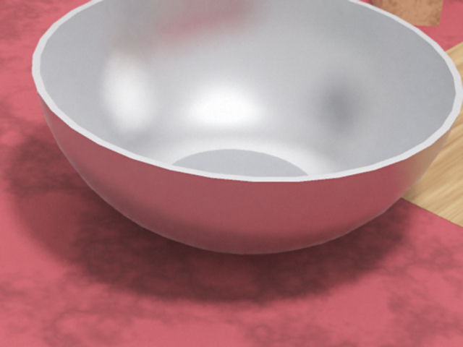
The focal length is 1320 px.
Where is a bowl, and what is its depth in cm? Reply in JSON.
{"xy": [246, 114], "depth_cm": 61.5}
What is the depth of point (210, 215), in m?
0.482
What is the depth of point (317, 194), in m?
0.476
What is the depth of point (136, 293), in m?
0.514
